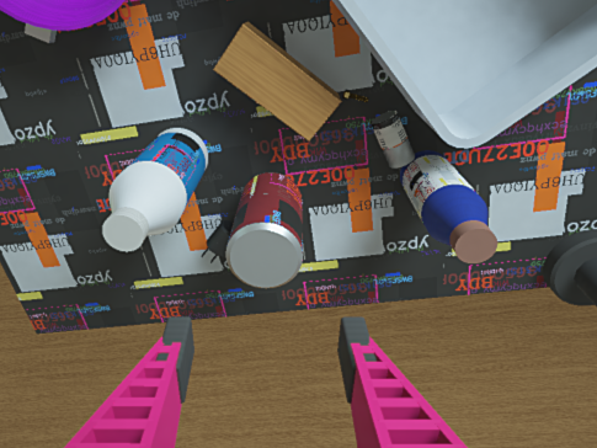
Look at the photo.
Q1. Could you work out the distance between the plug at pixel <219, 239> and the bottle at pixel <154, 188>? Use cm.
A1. roughly 15 cm

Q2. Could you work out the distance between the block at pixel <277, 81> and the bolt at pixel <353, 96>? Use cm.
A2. roughly 8 cm

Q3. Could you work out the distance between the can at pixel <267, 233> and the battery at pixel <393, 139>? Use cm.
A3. roughly 16 cm

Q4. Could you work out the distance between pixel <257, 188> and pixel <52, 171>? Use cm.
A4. roughly 24 cm

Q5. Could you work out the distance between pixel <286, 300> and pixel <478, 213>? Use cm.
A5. roughly 27 cm

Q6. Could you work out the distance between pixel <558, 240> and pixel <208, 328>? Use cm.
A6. roughly 122 cm

